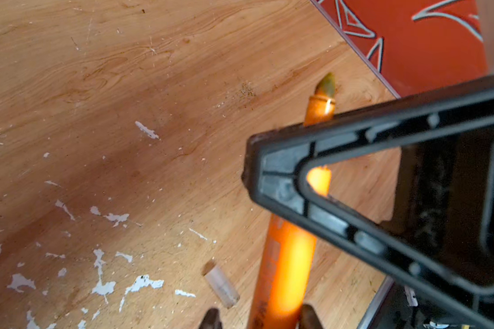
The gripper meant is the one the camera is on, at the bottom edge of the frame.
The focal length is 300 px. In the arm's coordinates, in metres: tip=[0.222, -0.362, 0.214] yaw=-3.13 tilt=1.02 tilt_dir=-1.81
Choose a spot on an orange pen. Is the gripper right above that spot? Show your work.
Orange pen: pixel (280, 278)
Going straight down, the gripper lands at: (250, 324)
Gap right in the image ≈ 0.001 m
Gap up in the image ≈ 0.010 m
Image right, in the arm's axes = (cos(yaw), sin(yaw)) = (cos(-3.13), sin(-3.13)) = (-1.000, -0.012)
Image up, in the arm's axes = (-sin(yaw), cos(yaw)) = (0.012, -1.000)
Move = gap right × image right + gap up × image up = 0.001 × (-1.000, -0.012) + 0.010 × (0.012, -1.000) = (-0.001, -0.010) m
New position = tip + move = (0.222, -0.362) + (-0.001, -0.010) = (0.221, -0.372) m
Length of the move = √((-0.001)² + (-0.010)²) = 0.010 m
Lined up (within 0.02 m)? 0.010 < 0.02, so yes
